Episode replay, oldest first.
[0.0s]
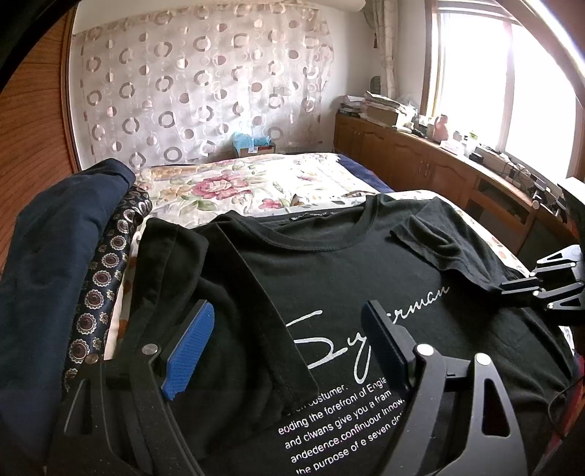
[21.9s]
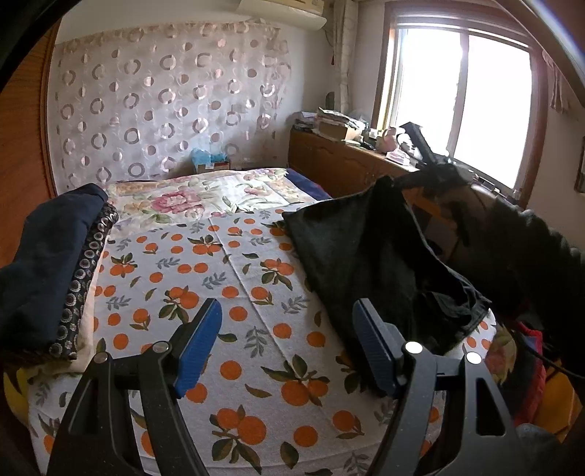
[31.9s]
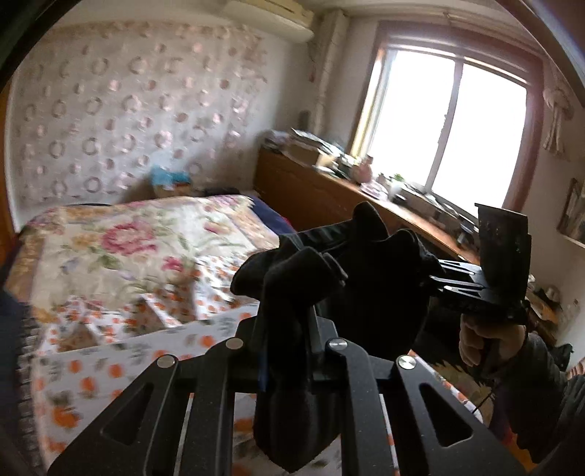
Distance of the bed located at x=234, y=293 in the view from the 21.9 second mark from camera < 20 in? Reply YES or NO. YES
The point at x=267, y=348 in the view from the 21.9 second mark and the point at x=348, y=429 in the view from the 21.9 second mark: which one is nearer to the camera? It's the point at x=348, y=429 in the view from the 21.9 second mark.
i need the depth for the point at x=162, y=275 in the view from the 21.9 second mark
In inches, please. About 10.6 in.
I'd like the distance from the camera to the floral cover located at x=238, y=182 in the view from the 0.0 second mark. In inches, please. Roughly 37.5 in from the viewpoint.
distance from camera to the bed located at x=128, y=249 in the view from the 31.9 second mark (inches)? Around 28.4 in.
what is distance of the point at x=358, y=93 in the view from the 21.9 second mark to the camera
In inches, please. Around 65.1 in.
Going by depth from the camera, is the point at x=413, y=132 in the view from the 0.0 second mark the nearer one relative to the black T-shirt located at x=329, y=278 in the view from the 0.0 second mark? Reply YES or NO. NO
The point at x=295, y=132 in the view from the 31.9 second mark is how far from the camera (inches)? 62.9 in from the camera.
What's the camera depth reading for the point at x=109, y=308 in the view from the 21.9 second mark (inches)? It's about 8.1 in away.
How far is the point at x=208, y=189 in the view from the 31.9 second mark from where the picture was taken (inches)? Somewhere near 72.1 in.
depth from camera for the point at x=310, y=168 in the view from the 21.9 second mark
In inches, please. It's 77.8 in away.
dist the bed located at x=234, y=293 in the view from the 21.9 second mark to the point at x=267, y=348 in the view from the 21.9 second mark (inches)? About 3.3 in, straight-line.
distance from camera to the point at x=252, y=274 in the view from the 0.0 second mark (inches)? It's roughly 7.4 in from the lens.
